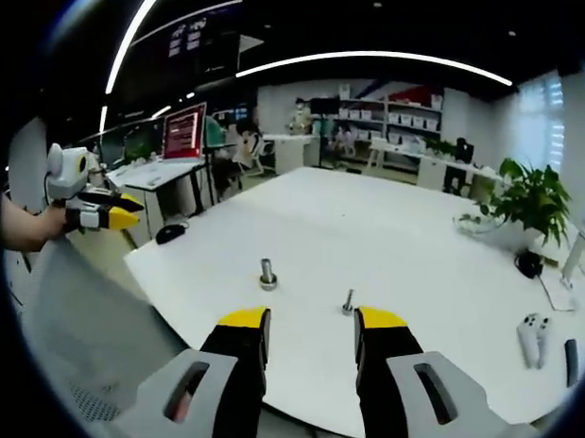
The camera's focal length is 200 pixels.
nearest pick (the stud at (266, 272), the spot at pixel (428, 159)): stud at (266, 272)
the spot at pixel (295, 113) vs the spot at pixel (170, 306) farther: spot at pixel (295, 113)
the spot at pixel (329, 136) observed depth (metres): 4.30
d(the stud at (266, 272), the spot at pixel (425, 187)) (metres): 3.01
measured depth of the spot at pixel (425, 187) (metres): 2.51
